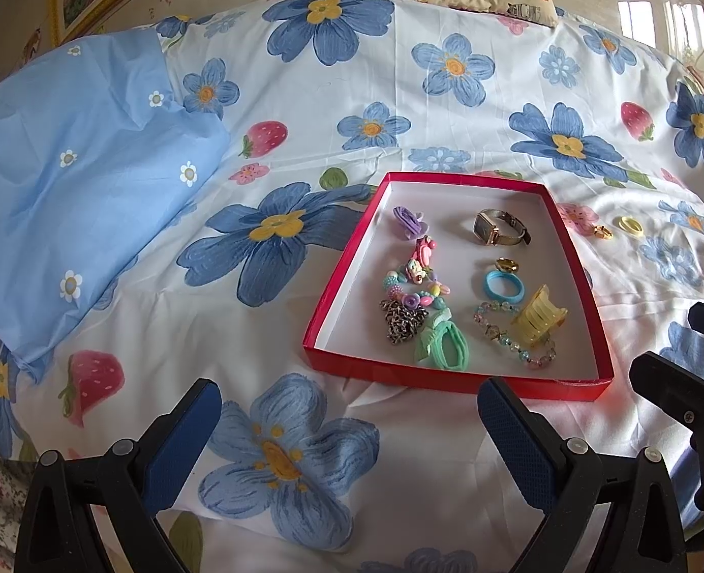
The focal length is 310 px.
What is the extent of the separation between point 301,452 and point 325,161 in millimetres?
557

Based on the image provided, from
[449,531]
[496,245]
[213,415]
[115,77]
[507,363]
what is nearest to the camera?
[213,415]

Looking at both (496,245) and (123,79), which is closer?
(496,245)

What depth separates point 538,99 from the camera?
1.826 ft

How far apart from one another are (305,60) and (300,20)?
0.11m

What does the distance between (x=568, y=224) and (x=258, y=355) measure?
42.3cm

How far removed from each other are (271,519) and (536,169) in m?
0.64

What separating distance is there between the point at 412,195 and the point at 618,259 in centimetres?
29.9

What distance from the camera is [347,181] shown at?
1.788 ft

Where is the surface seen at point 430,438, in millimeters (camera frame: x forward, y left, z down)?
(182, -51, 97)

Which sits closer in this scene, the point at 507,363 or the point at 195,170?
the point at 507,363

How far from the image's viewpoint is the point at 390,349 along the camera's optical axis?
246 mm

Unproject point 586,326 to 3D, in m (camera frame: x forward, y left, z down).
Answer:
(0.213, -0.200, 0.034)

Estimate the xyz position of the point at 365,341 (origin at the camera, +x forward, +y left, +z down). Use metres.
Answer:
(0.257, -0.011, 0.045)

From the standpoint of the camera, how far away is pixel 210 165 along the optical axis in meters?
0.63

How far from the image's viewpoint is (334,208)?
17.28 inches

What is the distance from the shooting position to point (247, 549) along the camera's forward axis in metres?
0.15

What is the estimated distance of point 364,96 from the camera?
60.8cm

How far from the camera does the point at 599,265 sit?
0.924ft

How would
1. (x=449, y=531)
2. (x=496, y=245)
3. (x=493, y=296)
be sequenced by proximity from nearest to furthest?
(x=449, y=531) < (x=493, y=296) < (x=496, y=245)

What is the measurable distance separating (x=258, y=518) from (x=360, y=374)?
0.13 meters

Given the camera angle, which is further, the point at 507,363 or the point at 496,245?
the point at 496,245

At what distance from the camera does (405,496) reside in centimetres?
16.3
